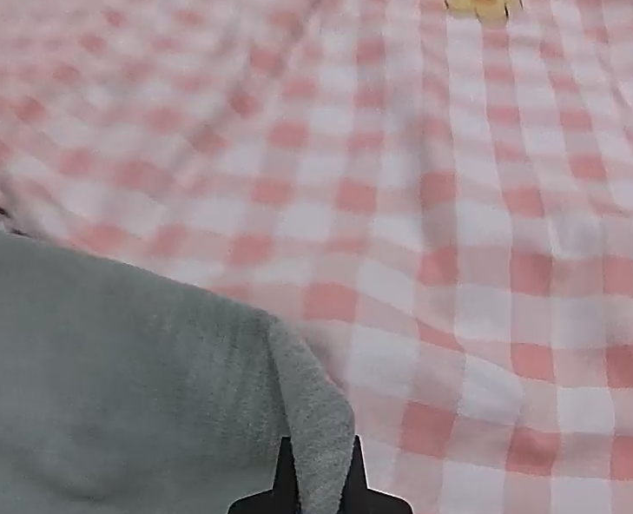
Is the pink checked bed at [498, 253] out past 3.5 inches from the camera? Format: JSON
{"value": true}
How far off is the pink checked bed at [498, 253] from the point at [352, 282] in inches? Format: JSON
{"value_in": 2.2}
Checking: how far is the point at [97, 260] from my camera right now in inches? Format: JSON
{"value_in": 7.1}
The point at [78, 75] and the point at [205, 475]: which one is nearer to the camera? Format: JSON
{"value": "point at [205, 475]"}
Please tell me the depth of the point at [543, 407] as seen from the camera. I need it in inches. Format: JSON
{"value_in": 6.3}
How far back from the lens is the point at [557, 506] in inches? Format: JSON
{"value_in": 5.6}
